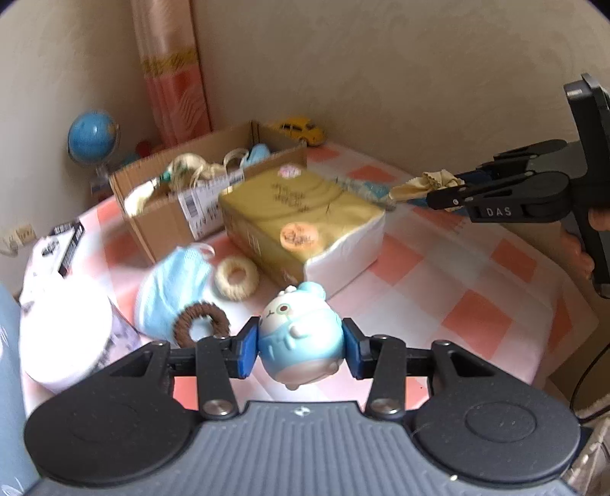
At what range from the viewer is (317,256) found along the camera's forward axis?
0.201 metres

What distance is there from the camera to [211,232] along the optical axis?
30.6 centimetres

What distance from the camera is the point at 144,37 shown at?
21.86 inches

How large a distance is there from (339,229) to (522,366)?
202mm

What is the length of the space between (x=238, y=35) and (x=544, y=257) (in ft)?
2.417

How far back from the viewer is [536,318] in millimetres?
202

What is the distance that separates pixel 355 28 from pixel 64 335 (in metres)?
0.503

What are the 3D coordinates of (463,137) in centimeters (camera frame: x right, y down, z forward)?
(21.0, -15.5, 30.2)

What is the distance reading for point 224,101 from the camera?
2.351 feet

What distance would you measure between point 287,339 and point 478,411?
85 millimetres

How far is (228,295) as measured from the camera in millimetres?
244

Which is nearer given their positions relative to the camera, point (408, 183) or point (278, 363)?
point (278, 363)

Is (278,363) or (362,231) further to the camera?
(362,231)

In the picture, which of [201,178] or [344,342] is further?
[201,178]

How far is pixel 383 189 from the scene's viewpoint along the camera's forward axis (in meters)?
0.332

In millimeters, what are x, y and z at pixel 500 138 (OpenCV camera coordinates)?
(242, -144, 261)

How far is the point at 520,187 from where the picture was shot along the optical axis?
0.150m
